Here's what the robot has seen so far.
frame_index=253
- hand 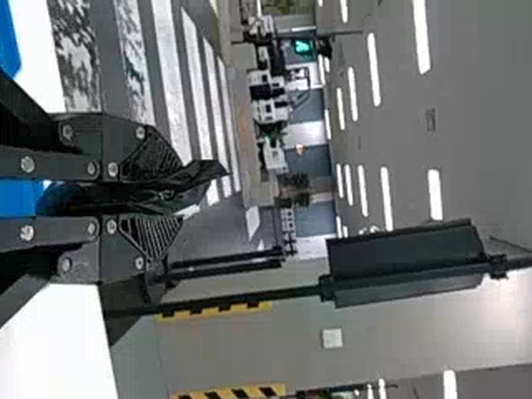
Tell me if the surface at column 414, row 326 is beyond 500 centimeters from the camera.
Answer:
no
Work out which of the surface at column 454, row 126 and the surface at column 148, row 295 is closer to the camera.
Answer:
the surface at column 148, row 295
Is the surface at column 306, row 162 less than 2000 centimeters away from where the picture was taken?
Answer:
yes
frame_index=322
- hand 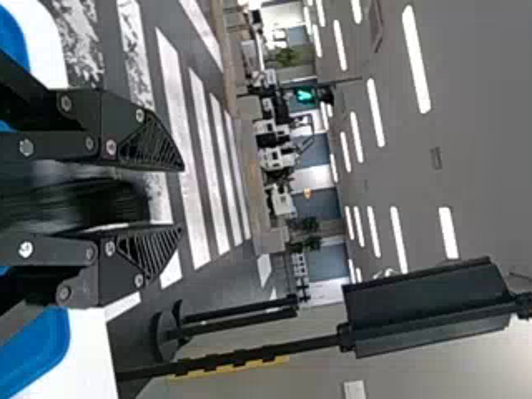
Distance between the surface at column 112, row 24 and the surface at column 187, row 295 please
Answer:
200 centimeters
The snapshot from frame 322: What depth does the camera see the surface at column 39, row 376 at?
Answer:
30 centimeters
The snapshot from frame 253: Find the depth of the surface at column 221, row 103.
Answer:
555 centimeters
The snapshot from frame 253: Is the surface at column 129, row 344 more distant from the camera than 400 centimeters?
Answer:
no
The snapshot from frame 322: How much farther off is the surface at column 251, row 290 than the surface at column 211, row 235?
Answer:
160 centimeters
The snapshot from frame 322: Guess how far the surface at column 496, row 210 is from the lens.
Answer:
284 centimeters
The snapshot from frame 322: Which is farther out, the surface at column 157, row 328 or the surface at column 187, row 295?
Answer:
the surface at column 187, row 295
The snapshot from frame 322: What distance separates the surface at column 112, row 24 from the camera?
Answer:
244 centimeters
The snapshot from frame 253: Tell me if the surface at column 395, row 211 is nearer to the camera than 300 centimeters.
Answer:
no
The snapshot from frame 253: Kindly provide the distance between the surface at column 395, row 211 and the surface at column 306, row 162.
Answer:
660 centimeters
